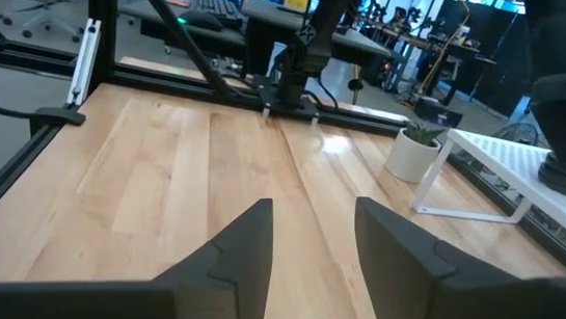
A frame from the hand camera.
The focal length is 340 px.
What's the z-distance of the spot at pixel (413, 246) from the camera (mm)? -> 72 millimetres.
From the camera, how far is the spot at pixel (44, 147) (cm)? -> 41 centimetres.
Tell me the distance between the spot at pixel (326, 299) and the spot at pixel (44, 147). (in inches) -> 15 inches.
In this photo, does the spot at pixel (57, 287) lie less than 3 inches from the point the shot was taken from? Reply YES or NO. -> YES.
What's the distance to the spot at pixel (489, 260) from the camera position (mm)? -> 457 millimetres.
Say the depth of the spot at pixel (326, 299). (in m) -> 0.32 metres.
